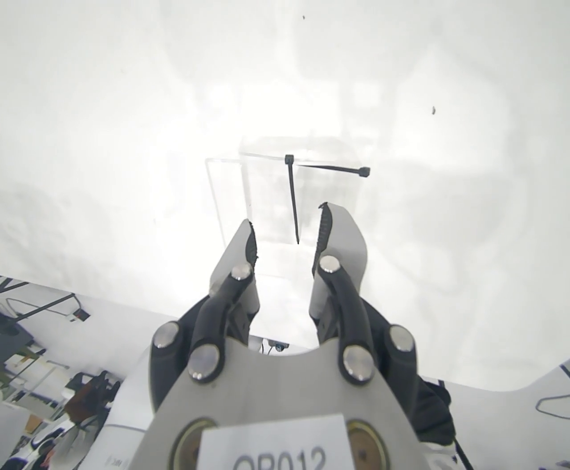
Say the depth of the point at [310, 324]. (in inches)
9.8 inches
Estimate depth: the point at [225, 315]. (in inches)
2.7 inches
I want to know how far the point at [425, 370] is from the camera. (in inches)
9.5 inches
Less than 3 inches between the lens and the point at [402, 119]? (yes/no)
No
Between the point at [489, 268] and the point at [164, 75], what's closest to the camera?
The point at [164, 75]
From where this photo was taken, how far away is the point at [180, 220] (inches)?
8.2 inches
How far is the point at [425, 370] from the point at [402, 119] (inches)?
11.3 inches
